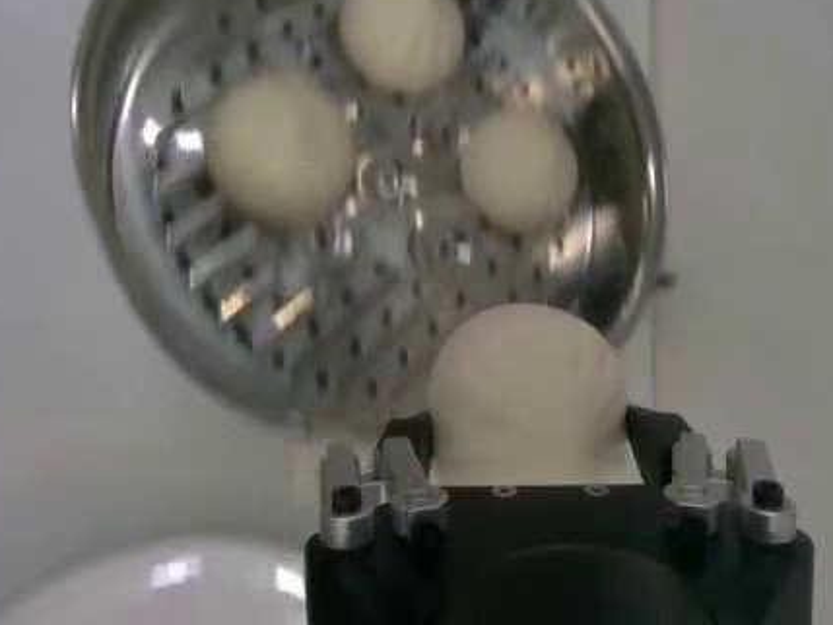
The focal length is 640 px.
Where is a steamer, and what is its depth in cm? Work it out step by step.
Pixel: (152, 321)
Opposite edges: (78, 175), (665, 175)
Apparent span = 665 - 78 = 587 px
Real span ≈ 28.6 cm
Depth = focal length × real span / apparent span = 640 × 28.6 / 587 = 31.2 cm
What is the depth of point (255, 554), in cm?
42.2
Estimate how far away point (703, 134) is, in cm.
61.8
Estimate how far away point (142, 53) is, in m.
0.320
